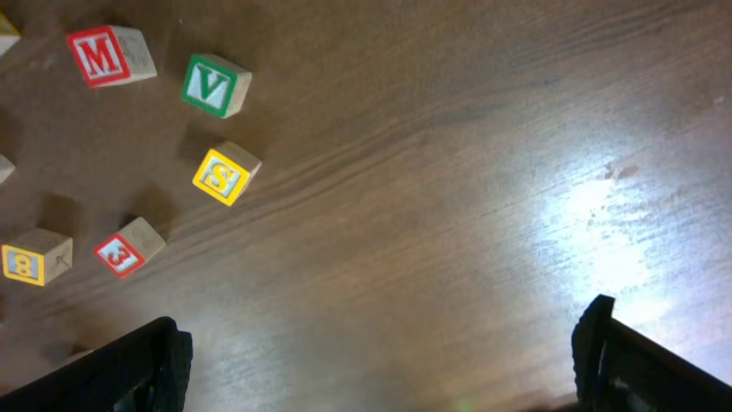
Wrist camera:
> Shifting the gripper to the camera's left: is that moving closer to the yellow-faced cube at column 230, row 166?
yes
> If you cut the photo in half but wanted to keep the green-faced cube at column 217, row 80, which half would you throw away, left or right?
right
